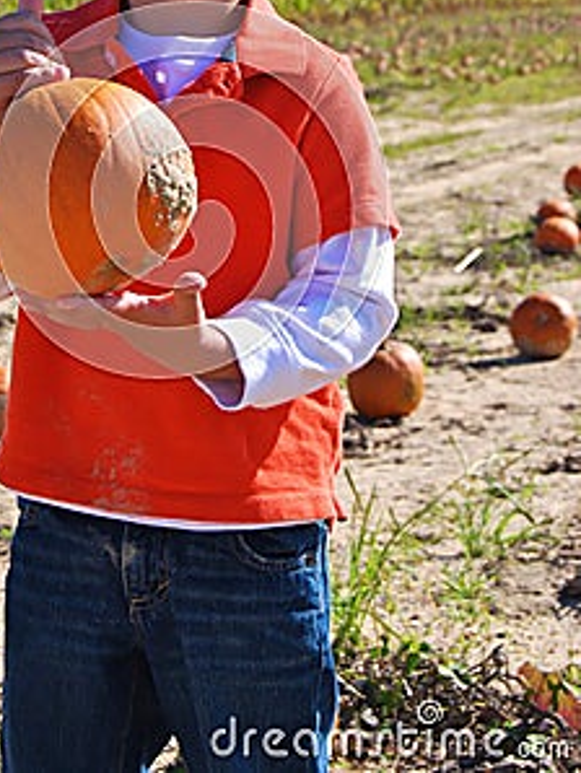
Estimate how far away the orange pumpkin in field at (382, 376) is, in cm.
479.7
